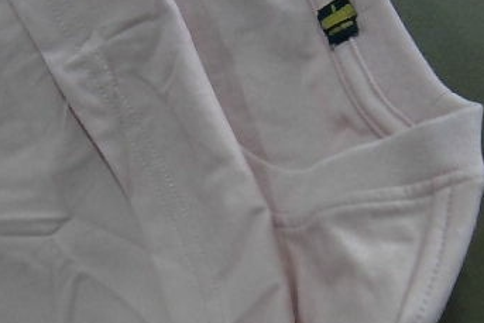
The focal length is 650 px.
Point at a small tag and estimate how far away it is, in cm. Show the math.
Location: (336, 20)
Edge pixels: (330, 2), (348, 39)
Apparent span = √((348 - 330)² + (39 - 2)²) = 41 px
True span ≈ 1.5 cm
Depth = focal length × true span / apparent span = 650 × 1.5 / 41 = 23.8 cm
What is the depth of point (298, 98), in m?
0.234
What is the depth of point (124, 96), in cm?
24.7
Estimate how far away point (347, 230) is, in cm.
22.0
